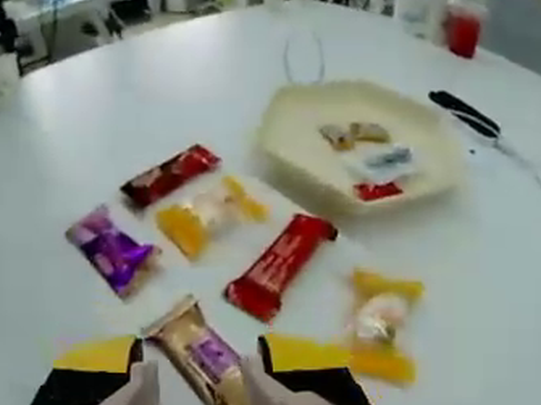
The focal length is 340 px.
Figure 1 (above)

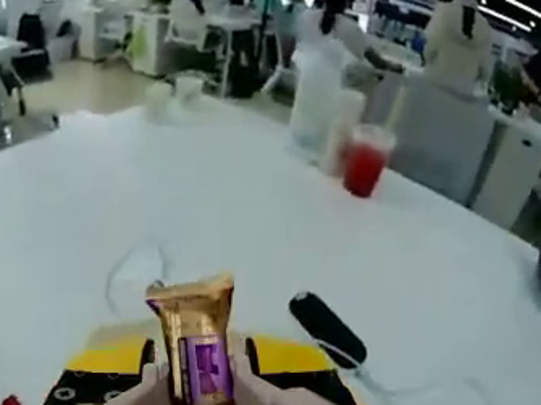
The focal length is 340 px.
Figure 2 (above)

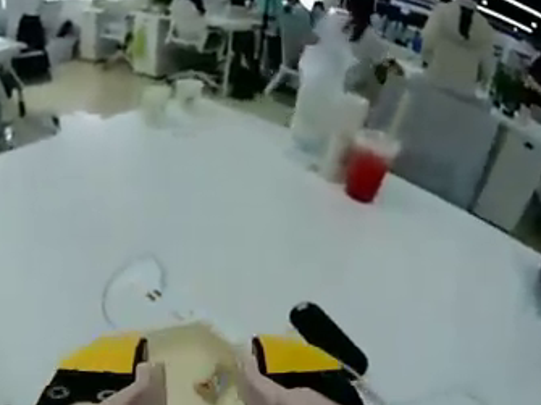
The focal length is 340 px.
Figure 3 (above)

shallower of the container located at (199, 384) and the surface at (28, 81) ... the container located at (199, 384)
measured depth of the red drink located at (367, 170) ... 24.7 in
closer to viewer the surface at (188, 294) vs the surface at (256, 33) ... the surface at (188, 294)
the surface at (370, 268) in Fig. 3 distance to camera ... 20.0 in
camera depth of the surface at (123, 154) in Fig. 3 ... 25.2 in
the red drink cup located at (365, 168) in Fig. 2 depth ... 25.2 in
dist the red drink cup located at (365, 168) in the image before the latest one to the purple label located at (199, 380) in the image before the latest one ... 23.2 in
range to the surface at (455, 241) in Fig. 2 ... 24.0 in
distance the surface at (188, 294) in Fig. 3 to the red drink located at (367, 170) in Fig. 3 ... 15.7 in
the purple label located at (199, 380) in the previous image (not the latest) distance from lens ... 4.1 in
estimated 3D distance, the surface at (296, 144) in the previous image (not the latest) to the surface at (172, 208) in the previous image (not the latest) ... 13.4 in
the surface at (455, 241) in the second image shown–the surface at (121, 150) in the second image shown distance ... 27.6 in
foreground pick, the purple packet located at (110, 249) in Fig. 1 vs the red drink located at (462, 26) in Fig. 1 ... the purple packet
